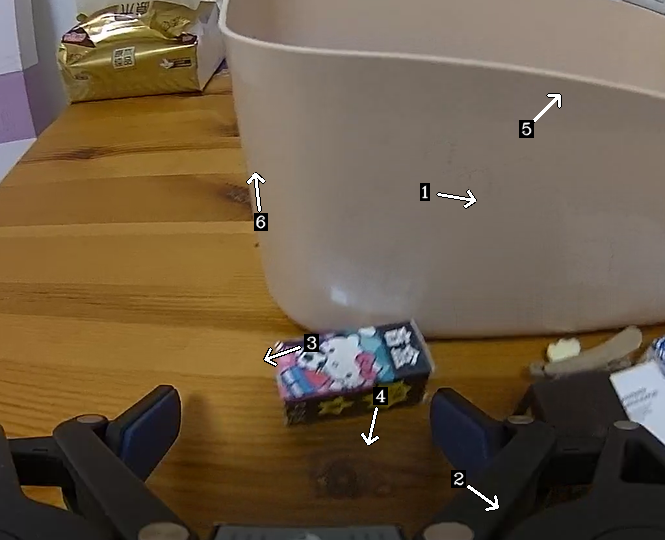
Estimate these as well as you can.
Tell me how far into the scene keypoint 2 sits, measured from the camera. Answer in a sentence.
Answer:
The camera is 6.7 cm from keypoint 2.
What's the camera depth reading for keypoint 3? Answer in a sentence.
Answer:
Keypoint 3 sits about 18.7 cm away.
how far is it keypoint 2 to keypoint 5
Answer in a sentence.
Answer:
I get 9.4 cm.
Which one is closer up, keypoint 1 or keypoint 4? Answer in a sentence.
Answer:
Keypoint 1 is closest.
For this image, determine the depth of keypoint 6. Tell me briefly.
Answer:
14.7 cm.
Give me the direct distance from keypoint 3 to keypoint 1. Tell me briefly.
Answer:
Around 10.2 cm, point to point.
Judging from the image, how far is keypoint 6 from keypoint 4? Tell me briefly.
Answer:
Looks like 9.8 cm.
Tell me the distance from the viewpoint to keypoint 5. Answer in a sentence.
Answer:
It's roughly 10.6 cm from the lens.
